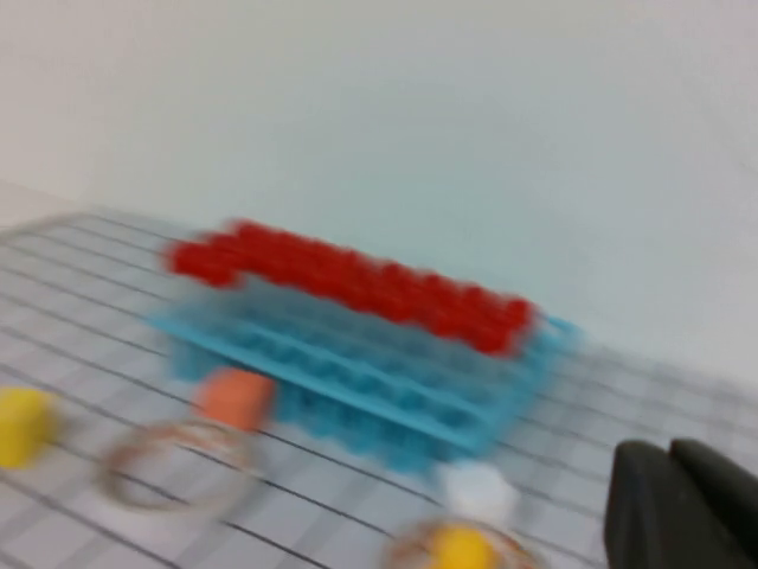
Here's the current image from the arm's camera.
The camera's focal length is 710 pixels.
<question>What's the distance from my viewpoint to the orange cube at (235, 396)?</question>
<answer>about 41.2 cm</answer>
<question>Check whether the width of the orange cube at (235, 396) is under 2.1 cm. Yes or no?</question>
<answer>no</answer>
